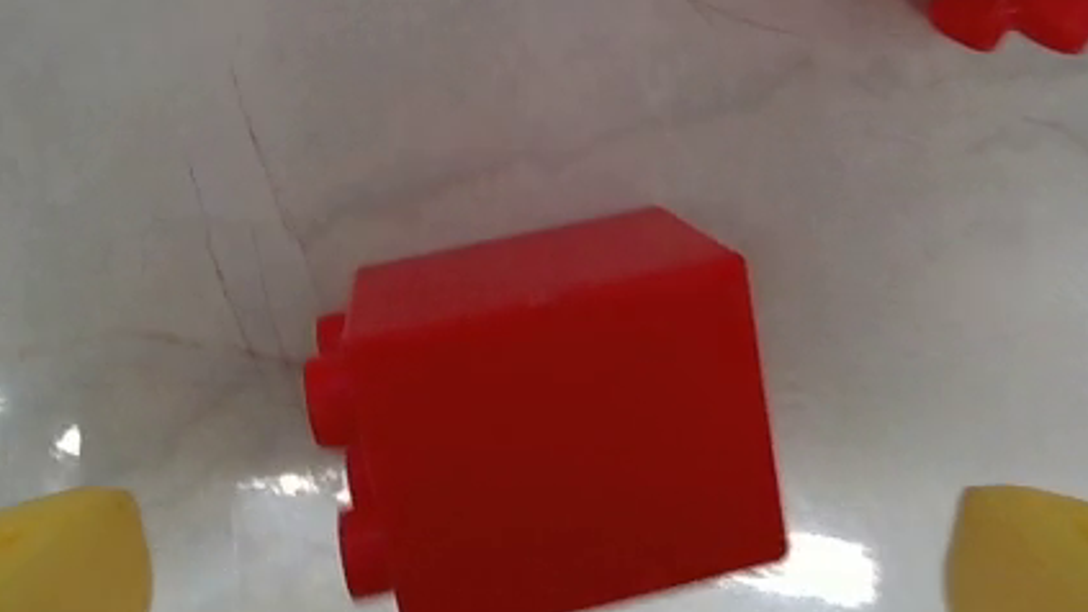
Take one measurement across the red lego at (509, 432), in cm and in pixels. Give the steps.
Real span ≈ 4.0 cm
Opposite edges: (347, 469), (759, 377)
Span in pixels = sqrt((759 - 347)^2 + (469 - 377)^2) = 422 px
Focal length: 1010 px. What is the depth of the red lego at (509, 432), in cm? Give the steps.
Depth = focal length * real span / span in pixels = 1010 * 4.0 / 422 = 9.6 cm
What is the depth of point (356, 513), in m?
0.10
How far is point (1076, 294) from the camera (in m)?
0.13
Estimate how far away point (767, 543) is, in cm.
9.6
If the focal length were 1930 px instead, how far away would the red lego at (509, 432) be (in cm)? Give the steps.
Depth = focal length * real span / span in pixels = 1930 * 4.0 / 422 = 18.3 cm
